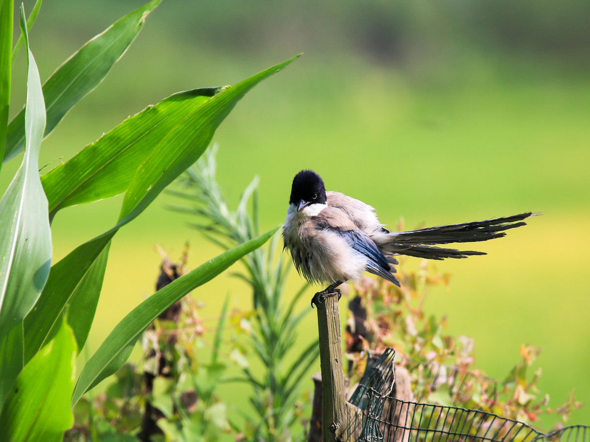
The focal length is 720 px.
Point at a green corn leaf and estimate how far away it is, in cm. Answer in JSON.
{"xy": [113, 176], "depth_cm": 75.9}
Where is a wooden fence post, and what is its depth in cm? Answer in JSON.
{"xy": [332, 375], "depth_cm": 71.4}
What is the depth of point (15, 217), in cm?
64.1
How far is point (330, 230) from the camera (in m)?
0.81
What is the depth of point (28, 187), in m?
0.63
